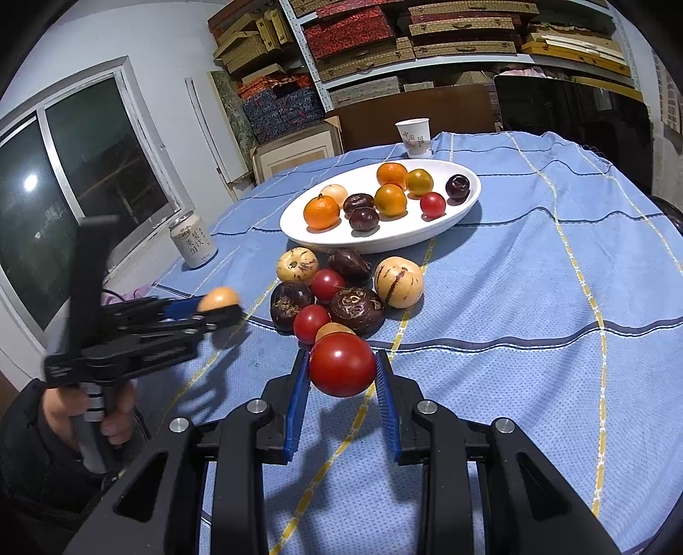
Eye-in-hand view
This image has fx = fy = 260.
Input: need width of the tomato at [342, 364]
(A) 0.029 metres
(B) 0.014 metres
Output: (A)
